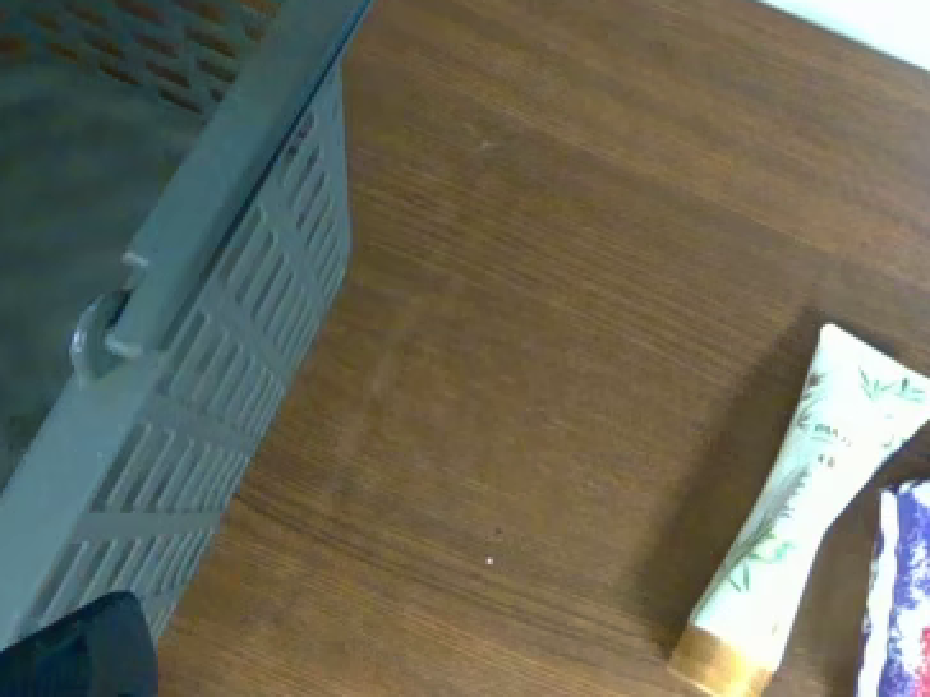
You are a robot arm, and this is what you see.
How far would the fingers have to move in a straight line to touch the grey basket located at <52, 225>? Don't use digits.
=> Forty-three centimetres.
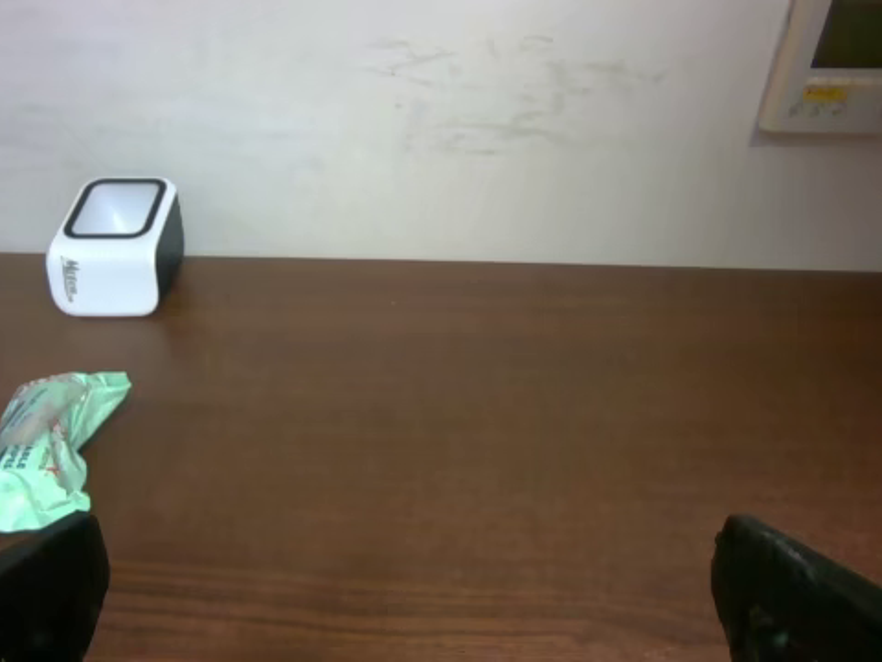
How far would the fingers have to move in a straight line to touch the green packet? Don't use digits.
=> Twenty-eight centimetres.
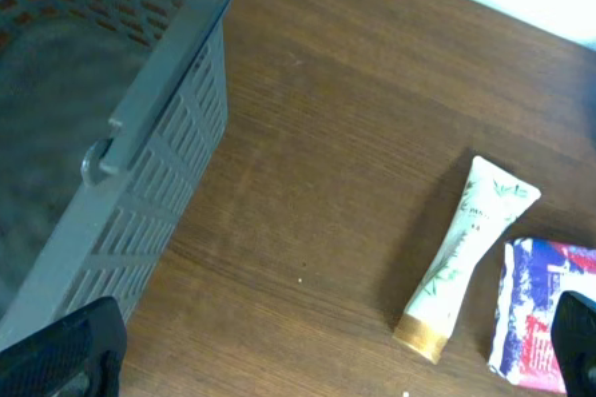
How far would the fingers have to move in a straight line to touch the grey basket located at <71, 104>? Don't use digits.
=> Forty-three centimetres.
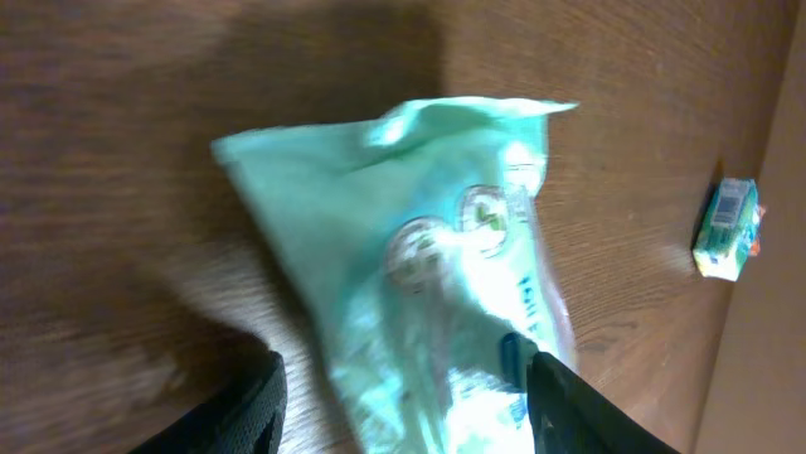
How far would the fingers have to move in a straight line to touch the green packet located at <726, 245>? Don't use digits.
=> Thirty-six centimetres.
